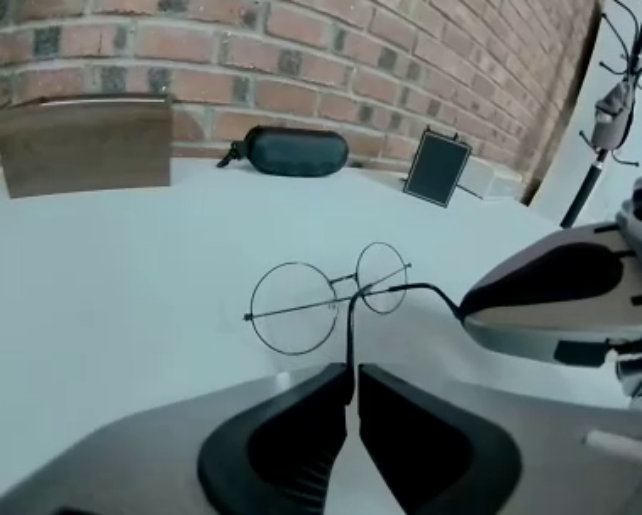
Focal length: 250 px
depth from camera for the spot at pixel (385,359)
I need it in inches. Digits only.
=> 6.3
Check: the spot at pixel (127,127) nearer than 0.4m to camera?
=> Yes.
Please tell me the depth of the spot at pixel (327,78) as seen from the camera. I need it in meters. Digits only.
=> 0.390
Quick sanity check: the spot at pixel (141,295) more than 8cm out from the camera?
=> Yes.
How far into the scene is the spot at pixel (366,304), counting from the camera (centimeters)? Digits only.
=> 20.0
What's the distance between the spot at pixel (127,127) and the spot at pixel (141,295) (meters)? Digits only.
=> 0.187
